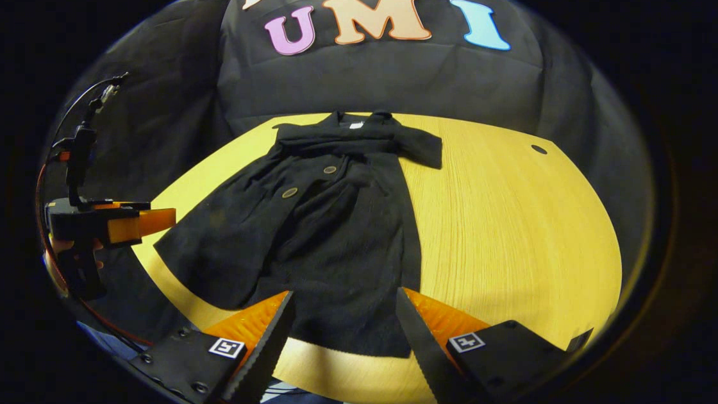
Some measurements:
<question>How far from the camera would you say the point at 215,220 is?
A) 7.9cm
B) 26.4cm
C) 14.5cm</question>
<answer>B)</answer>
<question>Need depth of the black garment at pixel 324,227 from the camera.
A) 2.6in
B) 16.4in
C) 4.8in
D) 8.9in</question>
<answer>D)</answer>
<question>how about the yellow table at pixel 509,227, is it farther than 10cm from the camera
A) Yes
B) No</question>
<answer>A)</answer>
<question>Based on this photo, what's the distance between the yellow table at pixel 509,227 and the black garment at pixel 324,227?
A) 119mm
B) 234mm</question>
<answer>B)</answer>
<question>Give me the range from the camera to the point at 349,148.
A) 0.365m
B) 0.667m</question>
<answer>A)</answer>
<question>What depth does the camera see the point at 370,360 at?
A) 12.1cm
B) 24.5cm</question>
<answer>A)</answer>
